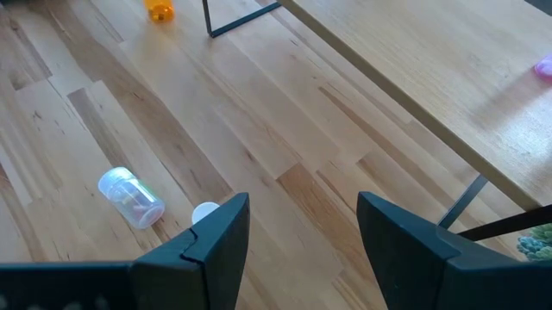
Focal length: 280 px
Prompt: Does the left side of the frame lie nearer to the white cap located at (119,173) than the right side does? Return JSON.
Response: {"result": "yes"}

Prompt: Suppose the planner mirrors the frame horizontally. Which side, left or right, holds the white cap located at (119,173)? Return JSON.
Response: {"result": "right"}

